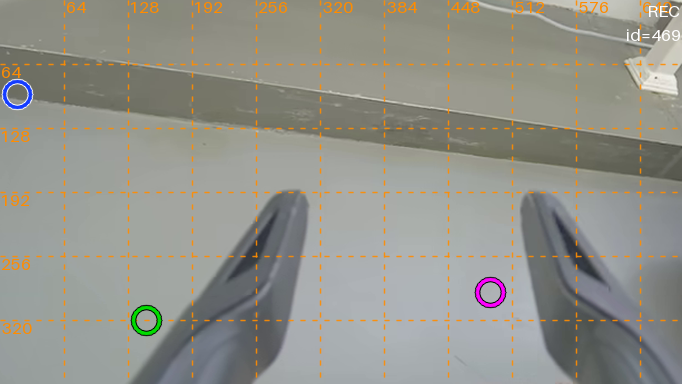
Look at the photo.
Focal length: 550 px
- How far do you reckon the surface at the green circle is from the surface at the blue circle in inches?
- about 13.1 in
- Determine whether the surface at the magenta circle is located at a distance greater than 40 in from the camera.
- no
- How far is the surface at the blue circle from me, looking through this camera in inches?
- about 26.0 in
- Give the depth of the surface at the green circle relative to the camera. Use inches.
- about 20.7 in
